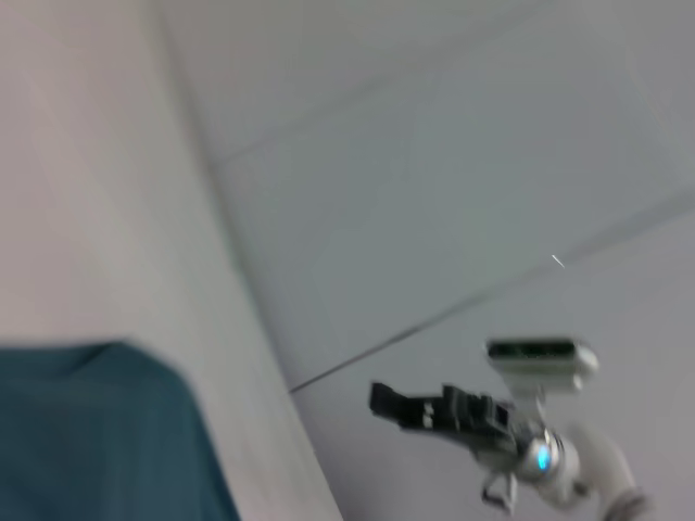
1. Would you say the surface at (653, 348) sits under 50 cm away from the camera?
No
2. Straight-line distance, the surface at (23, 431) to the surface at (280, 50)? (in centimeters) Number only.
88.1
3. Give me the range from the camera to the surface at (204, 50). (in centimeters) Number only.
110.9
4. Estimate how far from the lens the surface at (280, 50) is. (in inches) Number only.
42.6
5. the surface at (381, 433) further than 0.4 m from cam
Yes
